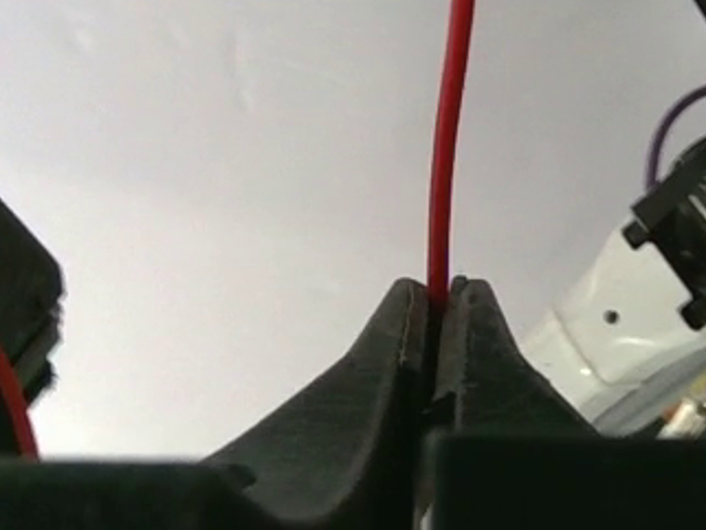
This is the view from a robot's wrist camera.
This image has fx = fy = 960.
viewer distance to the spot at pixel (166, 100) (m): 0.716
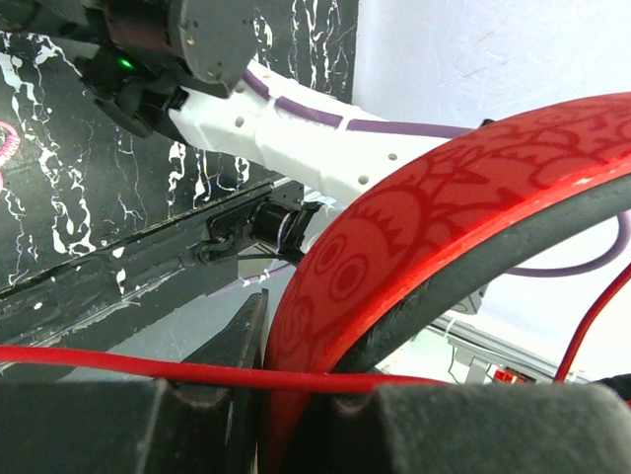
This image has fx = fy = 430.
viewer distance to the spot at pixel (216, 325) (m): 0.637
